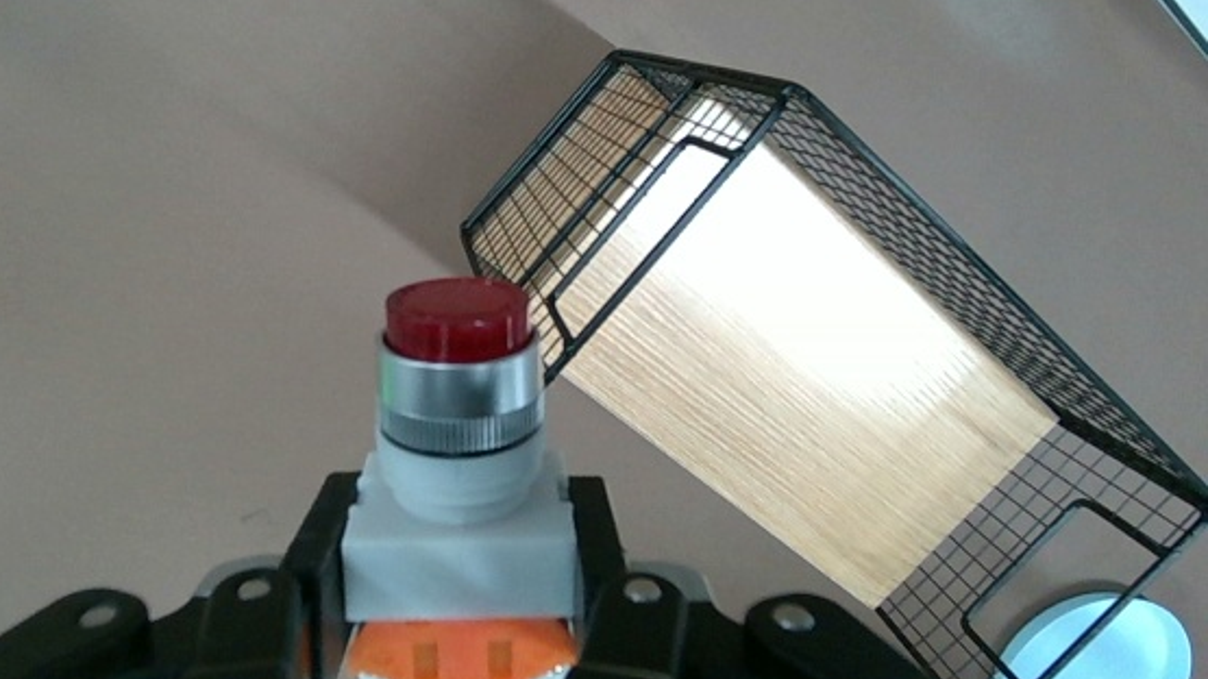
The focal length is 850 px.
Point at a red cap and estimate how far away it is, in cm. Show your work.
Pixel: (440, 321)
Edge pixels: (388, 319), (527, 319)
Apparent span = 527 - 388 = 139 px
Actual span ≈ 2.2 cm
Depth = focal length × actual span / apparent span = 850 × 2.2 / 139 = 13.5 cm
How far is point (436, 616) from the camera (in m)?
0.130
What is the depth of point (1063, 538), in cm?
69.2
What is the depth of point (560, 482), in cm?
14.6
